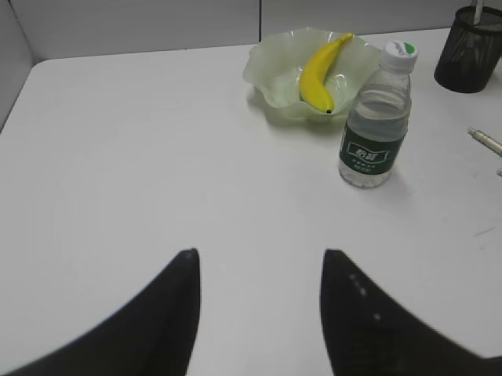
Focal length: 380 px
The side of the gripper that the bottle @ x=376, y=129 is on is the right.
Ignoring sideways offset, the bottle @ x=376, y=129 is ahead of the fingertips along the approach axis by 288mm.
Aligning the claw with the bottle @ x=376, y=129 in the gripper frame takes 126mm to the right and 27mm down.
